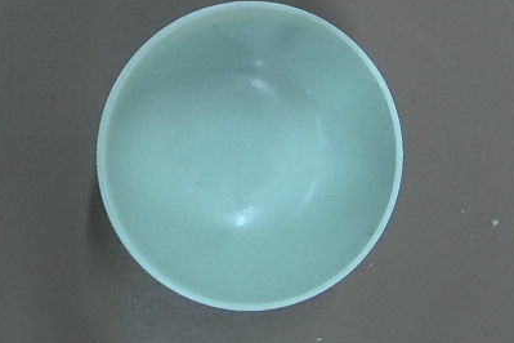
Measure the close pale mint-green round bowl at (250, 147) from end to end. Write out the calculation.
True size ≈ 13.5 cm
Edges: (249, 1), (249, 310)
Apparent size = 310 − 1 = 309 px
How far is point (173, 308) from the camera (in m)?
0.31
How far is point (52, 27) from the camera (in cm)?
31.0
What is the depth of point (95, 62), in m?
0.31
